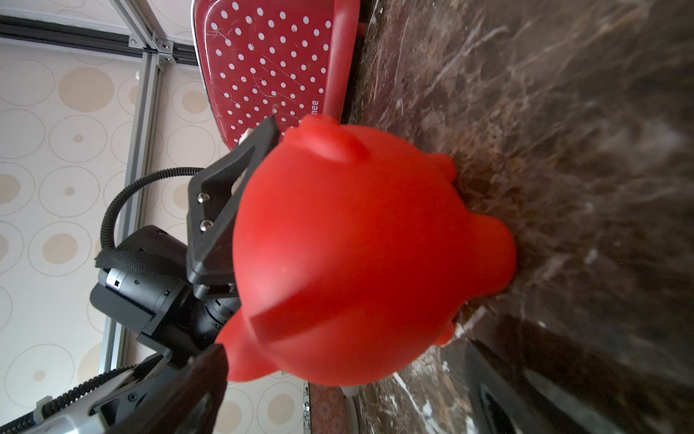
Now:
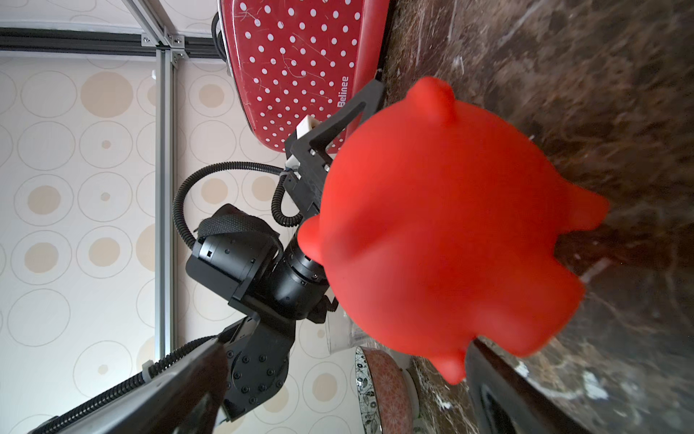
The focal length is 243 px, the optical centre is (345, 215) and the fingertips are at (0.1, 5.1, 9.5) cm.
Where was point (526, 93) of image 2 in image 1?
[439, 142]
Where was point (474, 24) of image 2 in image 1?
[411, 72]
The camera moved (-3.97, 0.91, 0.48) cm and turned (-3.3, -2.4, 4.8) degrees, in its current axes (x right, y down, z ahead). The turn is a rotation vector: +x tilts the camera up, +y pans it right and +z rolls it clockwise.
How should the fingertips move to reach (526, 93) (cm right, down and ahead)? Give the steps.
Match in image 1: (439, 142)
Lens distortion: small
Corrected for the turn = (439, 142) rotated by (3.3, 2.4, -4.8) degrees = (446, 117)
Disparity in x = 446 - 526 = -80 px
Pixels from centre = 446 - 345 = 101 px
Depth = (focal length × move right - pixels from centre × move ahead) / disparity = (243 × (-3.97) - 101 × 0.48) / (-80) = (-964.71 - 48.48) / (-80) = -1013.19 / (-80) = 12.7 cm
Right of the camera ≈ 9.5 cm
Down from the camera ≈ -5.9 cm
Offset = (right, down, depth) - fingertips = (9.5, -5.9, 12.7) - (0.1, 5.1, 9.5) = (9.4, -11.0, 3.2) cm
Would the fingertips close on that exact spot? no
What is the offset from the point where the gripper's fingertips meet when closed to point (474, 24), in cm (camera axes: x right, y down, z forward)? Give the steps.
Match in image 1: (411, 72)
Lens distortion: small
Corrected for the turn = (411, 72) rotated by (3.3, 2.4, -4.8) degrees = (411, 45)
Disparity in x = 411 - 474 = -63 px
Pixels from centre = 411 - 345 = 66 px
Depth = (focal length × move right - pixels from centre × move ahead) / disparity = (243 × (-3.97) - 66 × 0.48) / (-63) = (-964.71 - 31.68) / (-63) = -996.39 / (-63) = 15.8 cm
Right of the camera ≈ 8.4 cm
Down from the camera ≈ -11.6 cm
Offset = (right, down, depth) - fingertips = (8.4, -11.6, 15.8) - (0.1, 5.1, 9.5) = (8.3, -16.7, 6.3) cm
Would the fingertips close on that exact spot? no
